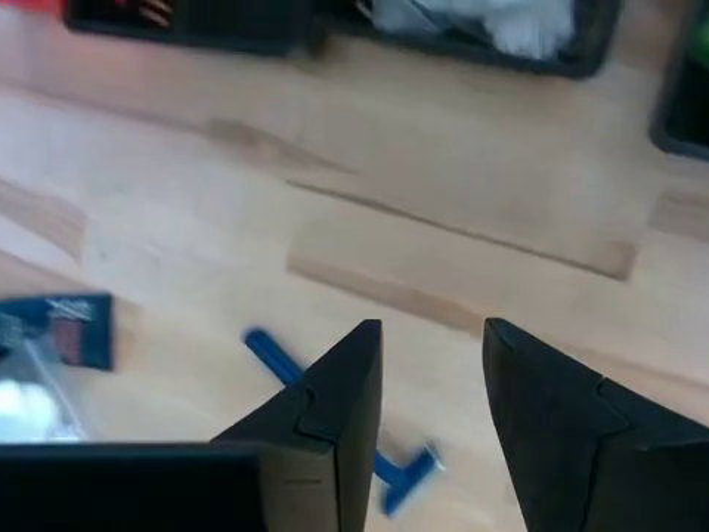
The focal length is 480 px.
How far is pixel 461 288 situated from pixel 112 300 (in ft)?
0.661

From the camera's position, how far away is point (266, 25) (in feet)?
0.810

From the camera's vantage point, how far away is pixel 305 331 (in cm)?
25.4

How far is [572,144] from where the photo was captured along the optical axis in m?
0.204

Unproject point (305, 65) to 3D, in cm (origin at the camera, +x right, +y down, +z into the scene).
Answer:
(-2.4, -9.9, 24.2)

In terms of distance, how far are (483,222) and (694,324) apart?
102 mm

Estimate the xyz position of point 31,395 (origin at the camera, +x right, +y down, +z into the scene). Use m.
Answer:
(-0.183, 0.074, 0.290)

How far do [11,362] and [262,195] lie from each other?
17.9cm

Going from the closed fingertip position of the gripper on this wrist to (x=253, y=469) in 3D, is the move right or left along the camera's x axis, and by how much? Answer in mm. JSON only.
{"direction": "left", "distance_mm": 28}

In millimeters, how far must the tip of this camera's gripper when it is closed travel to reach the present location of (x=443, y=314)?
124

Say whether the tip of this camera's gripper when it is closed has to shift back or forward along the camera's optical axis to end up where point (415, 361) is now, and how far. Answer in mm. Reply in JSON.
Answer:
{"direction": "forward", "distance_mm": 128}

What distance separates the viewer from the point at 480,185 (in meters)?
0.219

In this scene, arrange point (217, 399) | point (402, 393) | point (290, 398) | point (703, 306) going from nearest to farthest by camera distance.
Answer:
point (290, 398) → point (703, 306) → point (402, 393) → point (217, 399)

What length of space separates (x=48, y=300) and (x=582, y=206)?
0.294 meters

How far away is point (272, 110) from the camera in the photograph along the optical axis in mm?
250

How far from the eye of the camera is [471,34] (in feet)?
0.673

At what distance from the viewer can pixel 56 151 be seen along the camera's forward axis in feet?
0.975

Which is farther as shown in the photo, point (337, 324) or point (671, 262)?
point (337, 324)

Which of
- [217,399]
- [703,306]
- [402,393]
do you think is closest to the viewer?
[703,306]

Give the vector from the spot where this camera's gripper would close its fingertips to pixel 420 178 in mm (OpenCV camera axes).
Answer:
(11, -60, 120)

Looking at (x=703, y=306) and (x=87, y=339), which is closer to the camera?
(x=703, y=306)

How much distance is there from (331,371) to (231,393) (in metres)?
0.209

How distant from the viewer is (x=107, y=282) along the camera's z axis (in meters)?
0.293

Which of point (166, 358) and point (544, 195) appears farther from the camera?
point (166, 358)

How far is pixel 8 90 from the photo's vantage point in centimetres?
30.5

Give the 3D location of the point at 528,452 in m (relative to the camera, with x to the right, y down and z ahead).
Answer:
(0.029, 0.031, 0.078)

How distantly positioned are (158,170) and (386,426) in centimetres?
18.4
